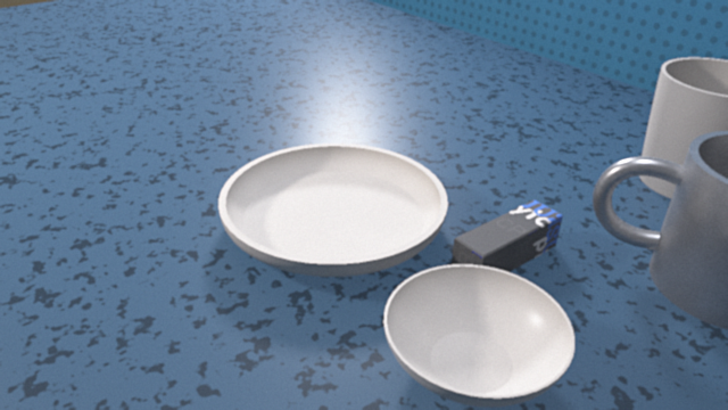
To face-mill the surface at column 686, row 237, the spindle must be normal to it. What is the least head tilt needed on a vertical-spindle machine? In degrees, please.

90

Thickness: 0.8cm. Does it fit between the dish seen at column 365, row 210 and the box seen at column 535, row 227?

Yes.

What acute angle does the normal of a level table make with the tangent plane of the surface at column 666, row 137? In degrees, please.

4

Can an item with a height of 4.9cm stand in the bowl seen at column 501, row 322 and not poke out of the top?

No.

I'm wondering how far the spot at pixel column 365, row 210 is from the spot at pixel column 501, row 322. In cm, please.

12.0

